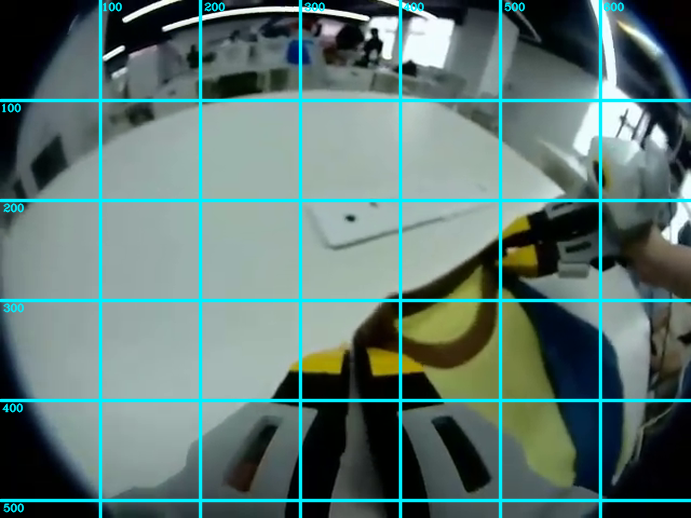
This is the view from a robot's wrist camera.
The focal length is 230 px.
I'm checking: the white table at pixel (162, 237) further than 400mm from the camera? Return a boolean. False
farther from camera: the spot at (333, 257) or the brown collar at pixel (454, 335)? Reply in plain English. I'd go with the spot at (333, 257).
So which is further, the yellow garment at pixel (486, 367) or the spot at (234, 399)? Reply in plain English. Farther: the yellow garment at pixel (486, 367)
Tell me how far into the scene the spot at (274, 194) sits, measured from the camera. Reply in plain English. Roughly 215mm.
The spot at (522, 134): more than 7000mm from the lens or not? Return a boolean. False
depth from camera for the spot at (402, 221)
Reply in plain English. I'd estimate 217mm.
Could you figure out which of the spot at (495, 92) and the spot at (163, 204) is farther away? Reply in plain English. The farther one is the spot at (495, 92).
